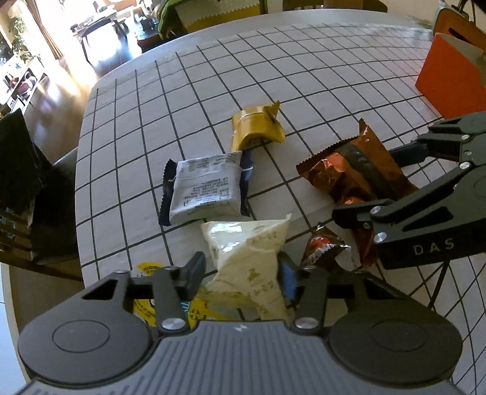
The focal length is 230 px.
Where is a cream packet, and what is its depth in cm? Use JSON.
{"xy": [243, 258], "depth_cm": 12.5}
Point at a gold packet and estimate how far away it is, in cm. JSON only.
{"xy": [254, 130], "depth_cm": 19.7}
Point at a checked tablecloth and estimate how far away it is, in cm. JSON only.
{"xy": [303, 60], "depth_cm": 28.1}
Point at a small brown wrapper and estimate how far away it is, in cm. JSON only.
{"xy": [322, 246], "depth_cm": 13.2}
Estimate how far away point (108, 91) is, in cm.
30.3
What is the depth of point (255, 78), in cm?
26.8
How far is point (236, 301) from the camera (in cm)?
12.4
